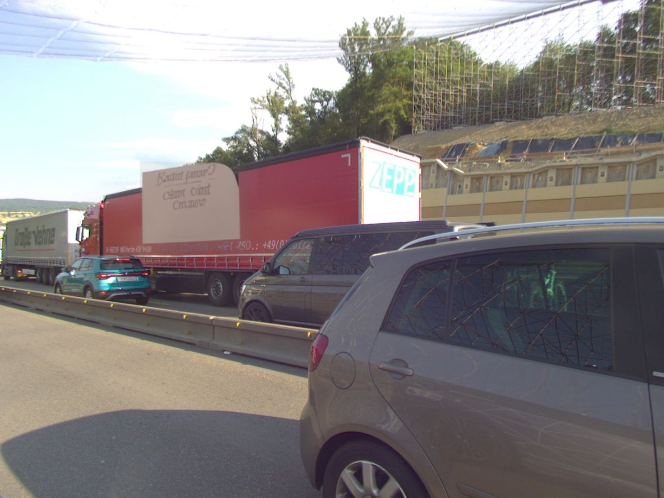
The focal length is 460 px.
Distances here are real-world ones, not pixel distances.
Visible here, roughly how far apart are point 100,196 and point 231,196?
8685 millimetres

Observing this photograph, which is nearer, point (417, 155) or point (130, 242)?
point (417, 155)

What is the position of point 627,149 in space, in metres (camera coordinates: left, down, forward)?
(-31.06, -10.11, 47.90)

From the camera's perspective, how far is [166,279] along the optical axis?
602 inches

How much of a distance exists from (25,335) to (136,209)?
343 inches

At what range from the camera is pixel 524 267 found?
5.99 ft

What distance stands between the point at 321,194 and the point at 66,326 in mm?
6370

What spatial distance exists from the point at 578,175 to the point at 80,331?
2017 inches

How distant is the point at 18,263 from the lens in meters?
29.9

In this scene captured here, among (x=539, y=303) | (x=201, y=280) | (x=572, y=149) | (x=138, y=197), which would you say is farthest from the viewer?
(x=572, y=149)

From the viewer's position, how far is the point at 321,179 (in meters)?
10.8

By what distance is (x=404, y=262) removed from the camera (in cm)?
229

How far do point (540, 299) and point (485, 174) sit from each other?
56.0m

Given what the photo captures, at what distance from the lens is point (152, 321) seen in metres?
8.74

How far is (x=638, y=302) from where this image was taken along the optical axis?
4.94 ft

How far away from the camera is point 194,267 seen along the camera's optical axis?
14.3 metres

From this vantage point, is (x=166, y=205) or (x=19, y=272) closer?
(x=166, y=205)

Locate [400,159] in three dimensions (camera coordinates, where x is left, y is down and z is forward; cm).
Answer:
(-168, -213, 1111)

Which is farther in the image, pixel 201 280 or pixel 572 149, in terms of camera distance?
pixel 572 149

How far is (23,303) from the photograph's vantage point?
1438 centimetres

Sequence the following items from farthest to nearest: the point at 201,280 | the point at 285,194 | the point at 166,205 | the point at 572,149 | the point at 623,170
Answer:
the point at 572,149 → the point at 623,170 → the point at 166,205 → the point at 201,280 → the point at 285,194

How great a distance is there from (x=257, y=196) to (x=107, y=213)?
31.6 ft

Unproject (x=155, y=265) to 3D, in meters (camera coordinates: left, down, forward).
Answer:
(6.18, 0.57, 15.95)
